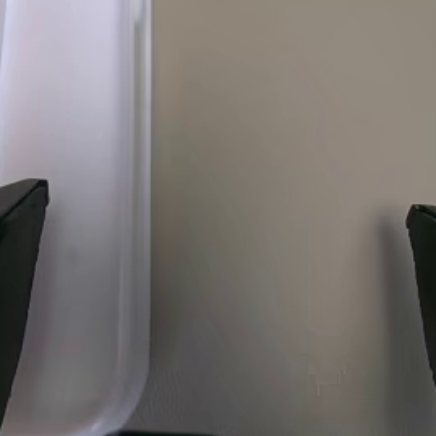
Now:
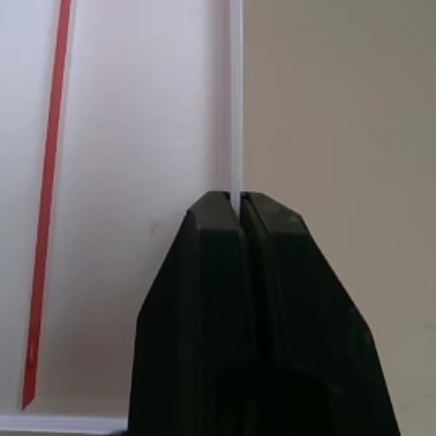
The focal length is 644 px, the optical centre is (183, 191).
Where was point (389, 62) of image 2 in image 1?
out of view
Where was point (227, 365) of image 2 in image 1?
on the gripper
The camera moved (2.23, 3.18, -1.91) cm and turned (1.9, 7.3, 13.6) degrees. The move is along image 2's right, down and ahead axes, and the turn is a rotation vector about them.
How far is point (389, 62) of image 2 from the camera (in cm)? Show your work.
Match in image 1: out of view, so can't triangulate
Estimated depth ≈ 16.1 cm
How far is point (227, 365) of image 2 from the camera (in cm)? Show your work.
Match in image 1: it moves with the camera, so can't triangulate
Estimated depth ≈ 7.8 cm
